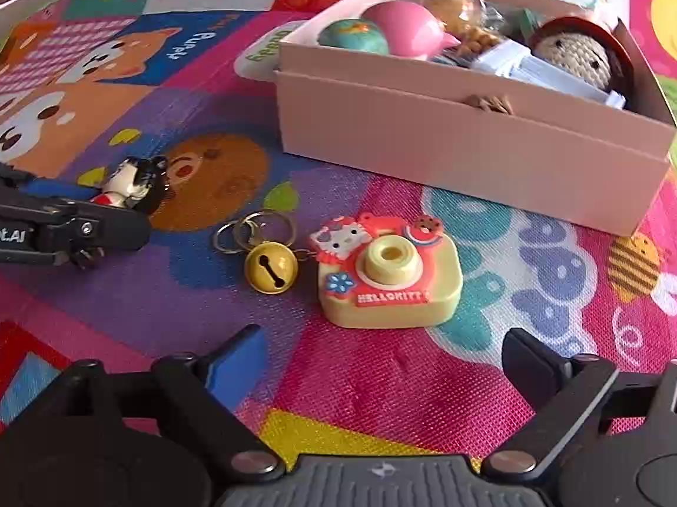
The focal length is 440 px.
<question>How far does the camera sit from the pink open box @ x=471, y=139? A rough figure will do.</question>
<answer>20 centimetres.</answer>
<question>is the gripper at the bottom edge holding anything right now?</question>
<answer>No, its jaws are open and there's nothing between them.</answer>
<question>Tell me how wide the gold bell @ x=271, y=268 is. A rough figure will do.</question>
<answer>2 centimetres.</answer>
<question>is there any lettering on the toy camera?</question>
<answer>Yes, it has Hello Kitty lettering on the front.</answer>
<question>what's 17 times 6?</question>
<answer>17 times 6 is 102.</answer>
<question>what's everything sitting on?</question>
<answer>A colourful cloth or mat printed with cartoon animals and fruit.</answer>
